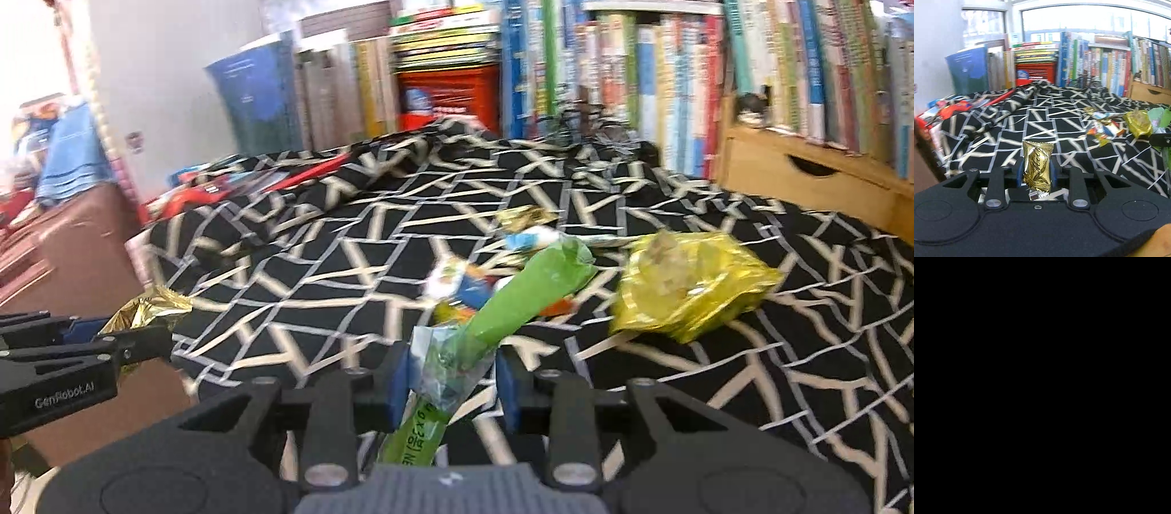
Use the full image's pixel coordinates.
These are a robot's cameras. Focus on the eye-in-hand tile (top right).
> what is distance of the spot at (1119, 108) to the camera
0.522 meters.
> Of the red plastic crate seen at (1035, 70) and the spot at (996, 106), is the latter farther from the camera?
No.
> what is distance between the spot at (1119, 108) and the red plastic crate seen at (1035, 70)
0.438 meters.
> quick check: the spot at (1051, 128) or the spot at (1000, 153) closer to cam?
The spot at (1000, 153).
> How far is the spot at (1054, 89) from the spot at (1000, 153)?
0.415 meters.
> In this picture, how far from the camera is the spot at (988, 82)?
0.533 meters.
